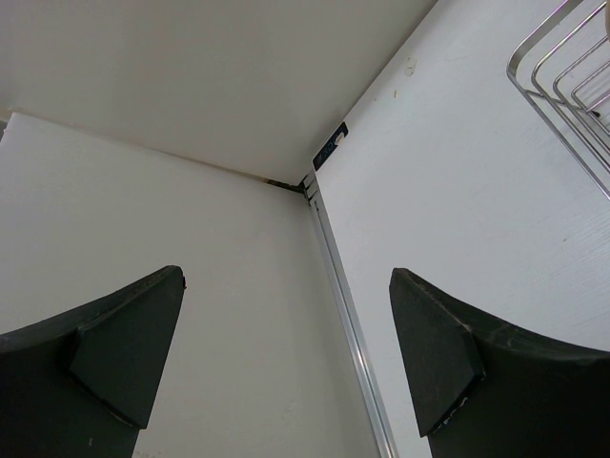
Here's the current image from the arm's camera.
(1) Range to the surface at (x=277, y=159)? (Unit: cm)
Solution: ~76.0 cm
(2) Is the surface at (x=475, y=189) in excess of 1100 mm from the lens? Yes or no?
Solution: no
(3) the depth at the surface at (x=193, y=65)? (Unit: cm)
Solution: ~55.9 cm
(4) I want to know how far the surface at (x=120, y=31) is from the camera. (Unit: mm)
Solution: ~499 mm
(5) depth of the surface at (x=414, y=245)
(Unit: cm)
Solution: ~51.7 cm
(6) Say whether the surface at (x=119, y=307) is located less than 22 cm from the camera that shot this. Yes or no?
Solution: yes
